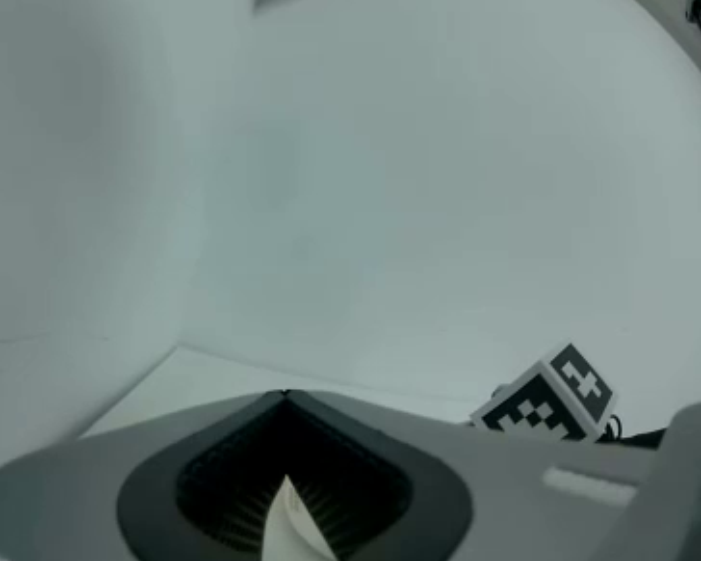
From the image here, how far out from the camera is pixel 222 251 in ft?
1.818

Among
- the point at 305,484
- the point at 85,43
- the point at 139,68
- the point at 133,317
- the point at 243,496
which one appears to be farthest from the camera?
the point at 133,317

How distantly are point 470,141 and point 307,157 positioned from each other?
0.379 m

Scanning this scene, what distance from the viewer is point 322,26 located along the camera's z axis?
53.6 centimetres

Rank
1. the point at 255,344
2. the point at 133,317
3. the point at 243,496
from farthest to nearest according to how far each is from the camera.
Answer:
the point at 255,344 → the point at 133,317 → the point at 243,496

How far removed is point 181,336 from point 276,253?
0.277 metres

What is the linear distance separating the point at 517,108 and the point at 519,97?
37 millimetres

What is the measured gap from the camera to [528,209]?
2.175 ft

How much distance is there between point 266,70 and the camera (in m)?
0.526

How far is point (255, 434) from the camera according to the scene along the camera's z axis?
88 mm

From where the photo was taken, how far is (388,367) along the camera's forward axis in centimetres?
64.0

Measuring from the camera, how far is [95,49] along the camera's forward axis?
0.510ft

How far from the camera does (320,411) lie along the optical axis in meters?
0.094

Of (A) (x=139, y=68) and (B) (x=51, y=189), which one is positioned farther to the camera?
(A) (x=139, y=68)

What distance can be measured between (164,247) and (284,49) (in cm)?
51.4

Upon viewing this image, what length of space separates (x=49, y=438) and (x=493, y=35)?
3.854 feet

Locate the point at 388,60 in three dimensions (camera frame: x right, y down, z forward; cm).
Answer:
(10.5, -49.9, 57.1)

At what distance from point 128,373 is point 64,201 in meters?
0.293

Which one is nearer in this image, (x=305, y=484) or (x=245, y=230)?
(x=305, y=484)

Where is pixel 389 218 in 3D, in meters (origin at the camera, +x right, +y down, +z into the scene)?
(0.085, -0.128, 0.606)

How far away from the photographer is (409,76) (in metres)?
0.583

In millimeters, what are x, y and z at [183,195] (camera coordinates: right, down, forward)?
(-285, -147, 435)
